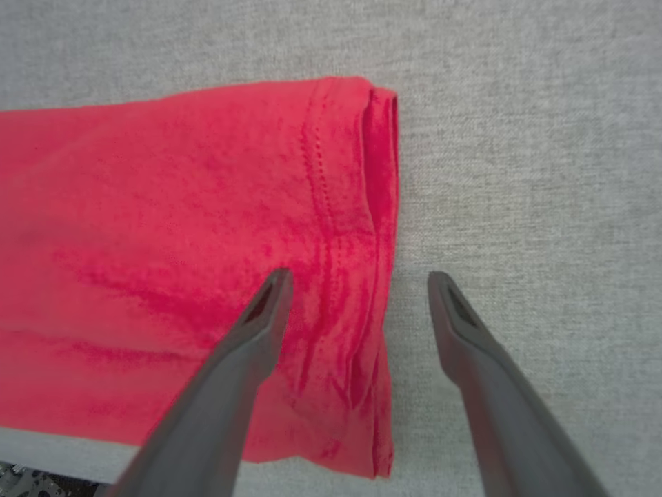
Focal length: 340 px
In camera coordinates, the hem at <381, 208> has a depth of 10.8 centimetres.
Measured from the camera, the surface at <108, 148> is 12.2 centimetres away.
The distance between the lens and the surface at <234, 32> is 12.5 centimetres.
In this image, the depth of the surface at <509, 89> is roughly 10.6 centimetres.
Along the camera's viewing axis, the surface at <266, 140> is 10.2 centimetres out.
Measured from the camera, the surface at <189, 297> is 12.8 centimetres away.
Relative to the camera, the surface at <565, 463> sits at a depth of 5.1 centimetres.
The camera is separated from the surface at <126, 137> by 11.9 centimetres.
